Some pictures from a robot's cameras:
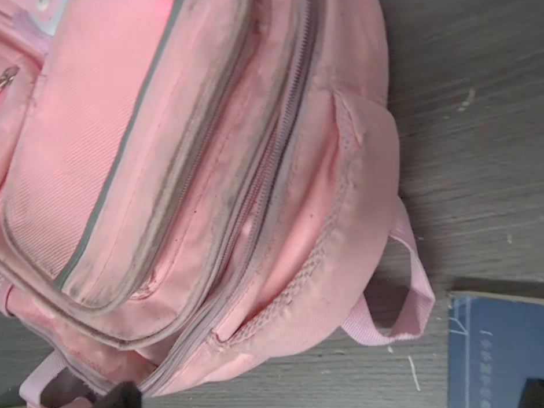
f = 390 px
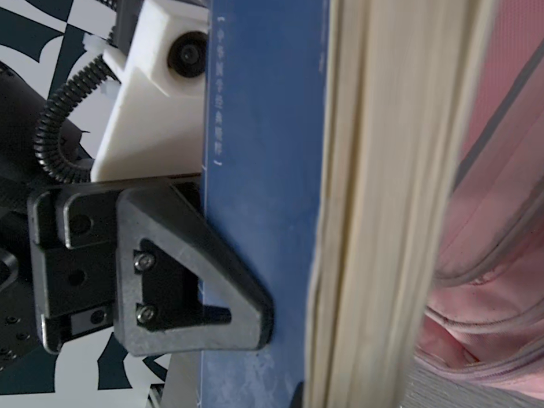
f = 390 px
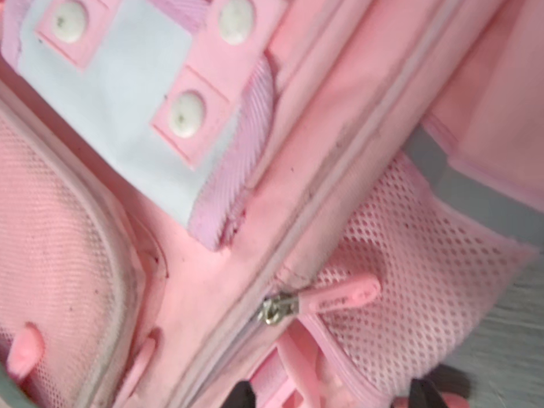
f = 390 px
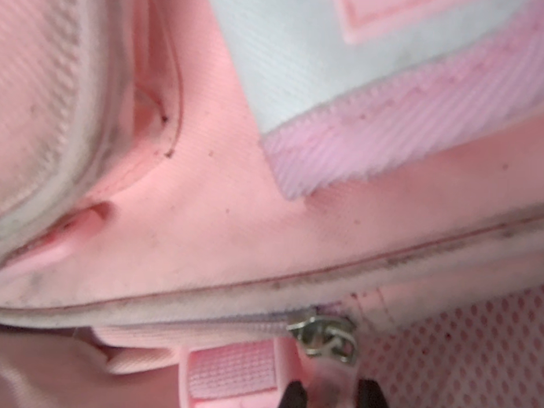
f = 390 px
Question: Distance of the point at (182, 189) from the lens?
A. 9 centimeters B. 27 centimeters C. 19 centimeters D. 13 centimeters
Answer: A

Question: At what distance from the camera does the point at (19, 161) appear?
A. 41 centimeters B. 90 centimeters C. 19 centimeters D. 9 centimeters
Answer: D

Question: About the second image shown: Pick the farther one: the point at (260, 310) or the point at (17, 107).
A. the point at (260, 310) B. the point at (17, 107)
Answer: B

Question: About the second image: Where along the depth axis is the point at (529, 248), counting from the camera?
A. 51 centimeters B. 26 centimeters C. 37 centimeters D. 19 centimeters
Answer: D

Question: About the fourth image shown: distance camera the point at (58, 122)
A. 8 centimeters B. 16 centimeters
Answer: A

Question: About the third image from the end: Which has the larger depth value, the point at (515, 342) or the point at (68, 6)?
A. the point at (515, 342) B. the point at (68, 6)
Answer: B

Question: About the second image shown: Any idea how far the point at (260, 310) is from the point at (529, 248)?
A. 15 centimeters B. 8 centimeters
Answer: A

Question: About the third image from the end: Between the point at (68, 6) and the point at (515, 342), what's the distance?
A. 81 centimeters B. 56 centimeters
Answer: A

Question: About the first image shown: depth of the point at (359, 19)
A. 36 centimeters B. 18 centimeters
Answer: B

